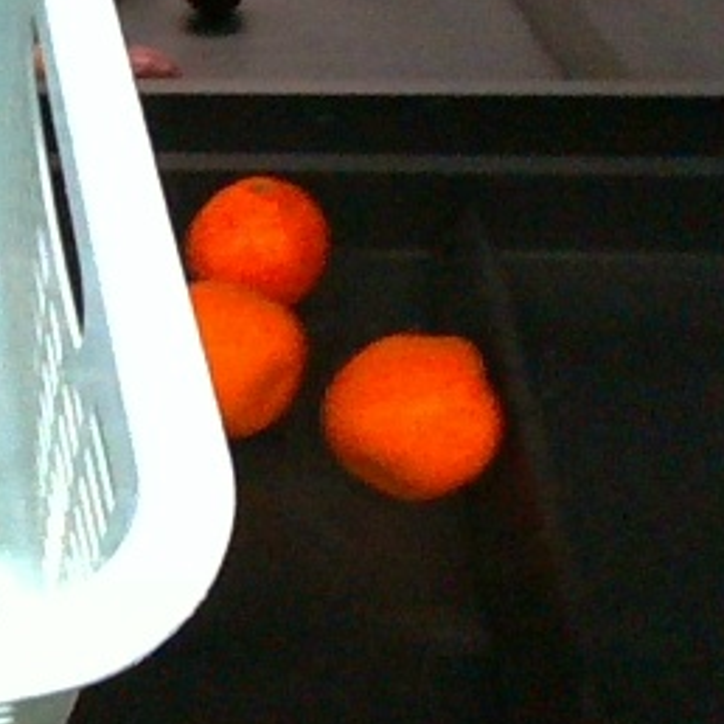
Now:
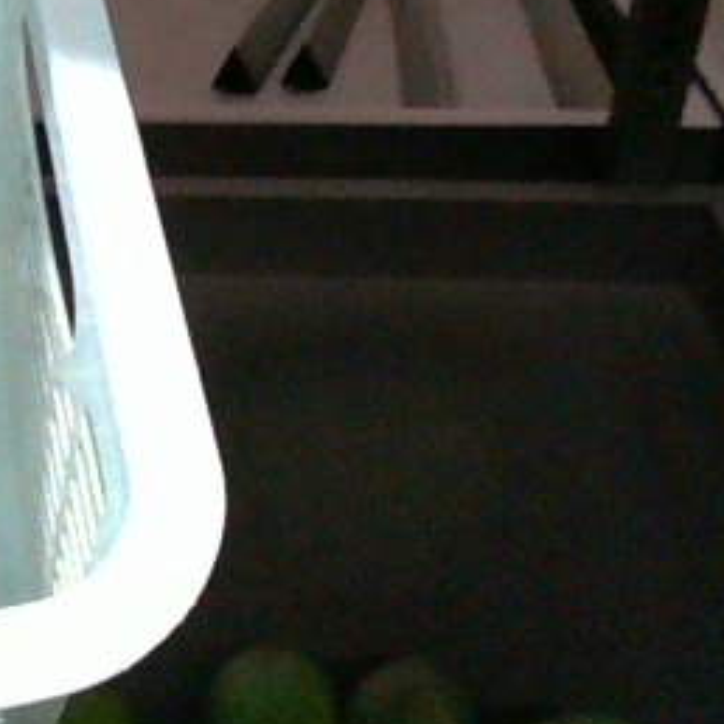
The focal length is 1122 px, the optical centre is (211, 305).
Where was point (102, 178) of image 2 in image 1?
[110, 175]
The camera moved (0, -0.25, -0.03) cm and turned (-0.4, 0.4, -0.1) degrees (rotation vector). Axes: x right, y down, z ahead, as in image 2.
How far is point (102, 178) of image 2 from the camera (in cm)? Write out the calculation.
In image 1: (110, 175)
Lens distortion: small
Without the rotation = (110, 175) rotated by (0.4, -0.4, 0.1) degrees = (102, 167)
Shift in y = 167 − 178 = -11 px
Pixels from centre = 167 − 305 = -138 px
Depth = (focal length × move down − pixels from centre × move ahead) / shift = (1122 × (-0.25) − (-138) × (-0.03)) / (-11) = (-280.5 − 4.14) / (-11) = -284.64 / (-11) = 25.9 cm
